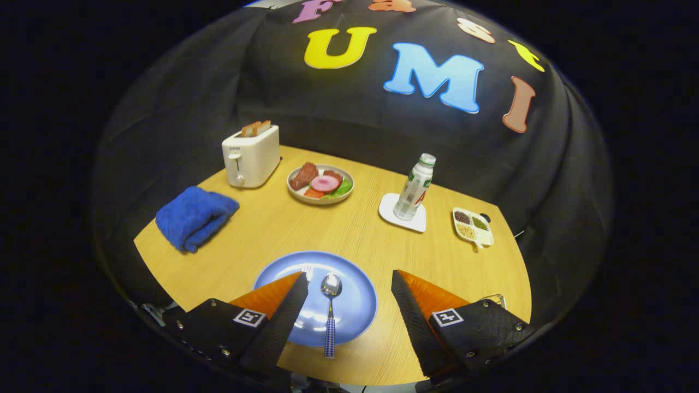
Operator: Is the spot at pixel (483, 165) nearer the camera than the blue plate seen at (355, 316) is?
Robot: no
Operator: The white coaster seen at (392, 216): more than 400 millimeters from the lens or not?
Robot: yes
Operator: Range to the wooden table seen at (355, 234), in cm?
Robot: approx. 41.7 centimeters
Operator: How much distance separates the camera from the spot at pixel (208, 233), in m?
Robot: approx. 0.295 meters
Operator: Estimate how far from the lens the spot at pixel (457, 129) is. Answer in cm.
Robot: approx. 52.5 centimeters
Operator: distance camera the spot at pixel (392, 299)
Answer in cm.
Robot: approx. 28.3 centimeters
